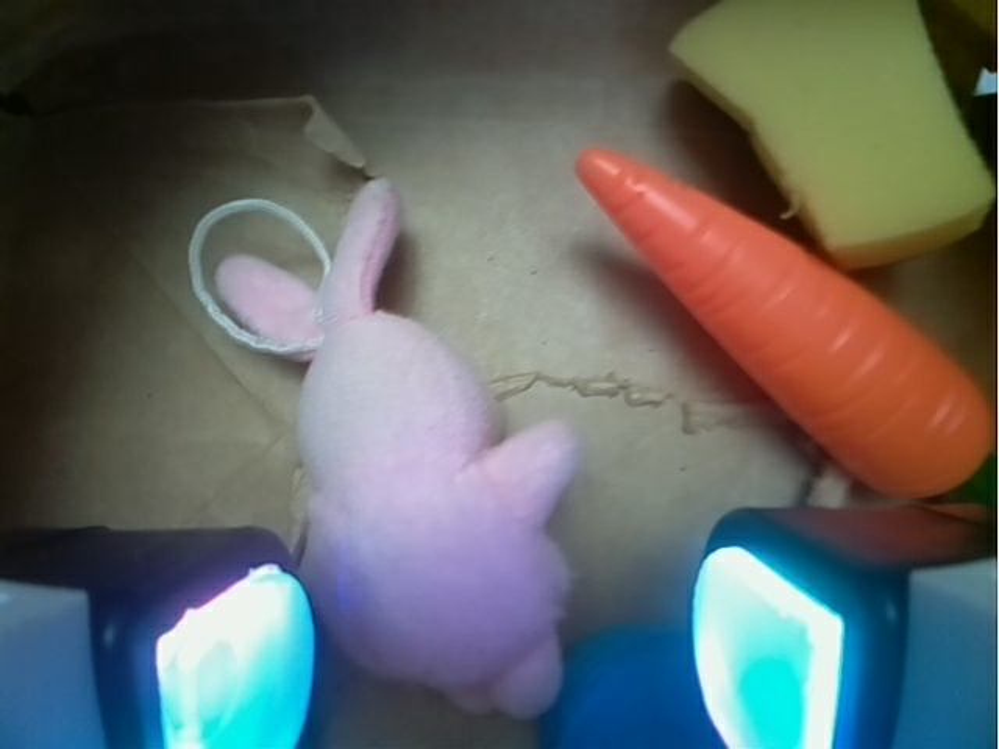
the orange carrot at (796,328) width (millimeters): 23
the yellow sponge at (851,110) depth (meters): 0.077
